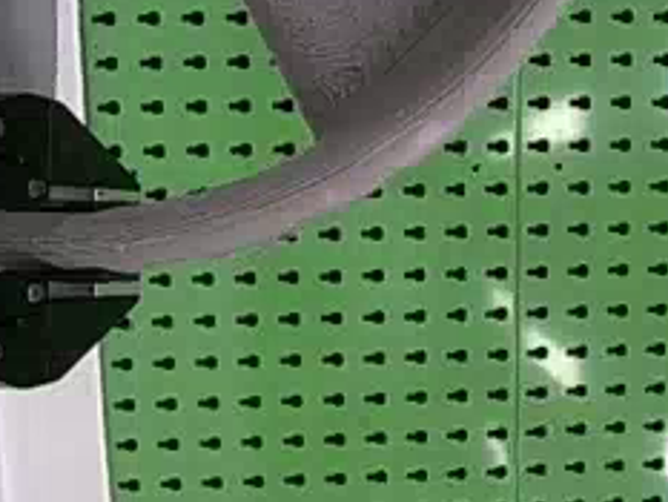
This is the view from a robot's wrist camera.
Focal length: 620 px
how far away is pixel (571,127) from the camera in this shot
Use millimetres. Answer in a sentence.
In this image, the depth of pixel (571,127) is roughly 727 millimetres.
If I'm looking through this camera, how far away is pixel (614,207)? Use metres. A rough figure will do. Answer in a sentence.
Measured from the camera, pixel (614,207) is 0.73 metres away.
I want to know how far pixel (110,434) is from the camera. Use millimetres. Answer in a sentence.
The distance from the camera to pixel (110,434) is 785 millimetres.
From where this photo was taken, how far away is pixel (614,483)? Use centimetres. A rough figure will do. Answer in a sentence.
From where the picture was taken, pixel (614,483) is about 76 centimetres away.
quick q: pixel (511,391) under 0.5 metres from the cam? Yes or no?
No.
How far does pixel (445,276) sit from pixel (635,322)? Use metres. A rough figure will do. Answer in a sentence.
The Euclidean distance from pixel (635,322) to pixel (445,276) measures 0.25 metres.
